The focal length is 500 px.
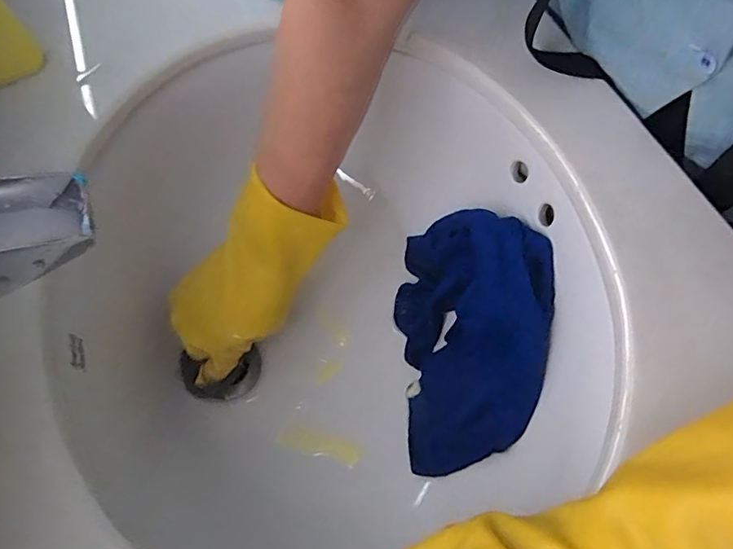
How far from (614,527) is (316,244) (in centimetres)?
28.2

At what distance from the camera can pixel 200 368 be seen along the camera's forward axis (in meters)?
0.471

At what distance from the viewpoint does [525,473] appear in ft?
1.178

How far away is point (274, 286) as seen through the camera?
0.417 meters

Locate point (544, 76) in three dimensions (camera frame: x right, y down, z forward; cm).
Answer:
(14.8, -16.5, 40.6)

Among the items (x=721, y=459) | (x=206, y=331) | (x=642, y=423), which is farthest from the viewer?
(x=206, y=331)

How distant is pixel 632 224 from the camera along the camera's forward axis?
340mm

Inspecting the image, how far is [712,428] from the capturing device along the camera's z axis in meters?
0.210

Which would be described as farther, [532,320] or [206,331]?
[206,331]

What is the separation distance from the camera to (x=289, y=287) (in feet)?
1.398

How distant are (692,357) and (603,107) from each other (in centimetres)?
20.6

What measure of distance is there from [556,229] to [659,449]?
0.659ft

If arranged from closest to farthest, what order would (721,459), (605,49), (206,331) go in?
1. (721,459)
2. (605,49)
3. (206,331)

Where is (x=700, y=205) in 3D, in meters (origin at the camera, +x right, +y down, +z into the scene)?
(0.237, -0.049, 0.346)

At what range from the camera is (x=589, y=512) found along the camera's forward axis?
0.741 ft

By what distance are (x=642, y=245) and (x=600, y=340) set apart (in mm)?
71

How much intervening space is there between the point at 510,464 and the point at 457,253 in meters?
0.167

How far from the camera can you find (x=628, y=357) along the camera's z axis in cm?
30.7

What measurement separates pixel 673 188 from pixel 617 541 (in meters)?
0.261

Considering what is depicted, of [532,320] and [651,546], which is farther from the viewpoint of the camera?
[532,320]

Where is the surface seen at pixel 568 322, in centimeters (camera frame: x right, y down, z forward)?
(15.2, 3.6, 37.1)

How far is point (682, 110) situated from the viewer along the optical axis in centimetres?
34.3

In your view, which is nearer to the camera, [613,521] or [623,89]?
[613,521]
